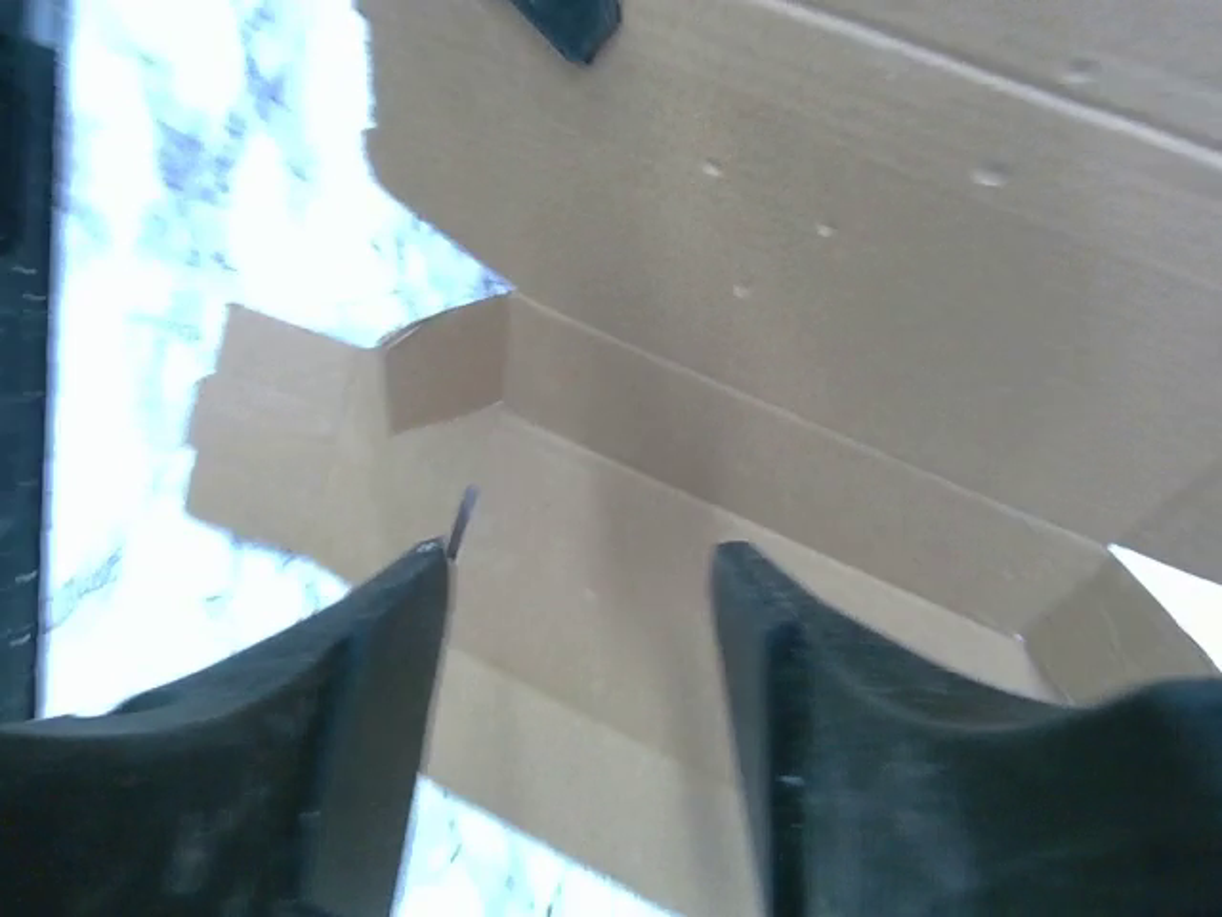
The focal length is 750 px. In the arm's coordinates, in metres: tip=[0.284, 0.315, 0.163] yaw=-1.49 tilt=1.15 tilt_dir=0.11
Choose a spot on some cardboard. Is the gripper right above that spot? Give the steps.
Cardboard: pixel (854, 319)
Going straight down, the gripper lands at: (610, 608)
Gap right in the picture ≈ 0.062 m
Gap up in the picture ≈ 0.054 m
Picture right, in the arm's axes = (cos(yaw), sin(yaw)) = (cos(-1.49), sin(-1.49)) = (0.081, -0.997)
Picture up, in the arm's axes = (-sin(yaw), cos(yaw)) = (0.997, 0.081)
Move = gap right × picture right + gap up × picture up = 0.062 × (0.081, -0.997) + 0.054 × (0.997, 0.081) = (0.059, -0.057) m
New position = tip + move = (0.284, 0.315) + (0.059, -0.057) = (0.343, 0.258) m
Distance to move = √(0.059² + (-0.057)²) = 0.082 m
Lined up (within 0.02 m)? 0.082 ≥ 0.02, so no
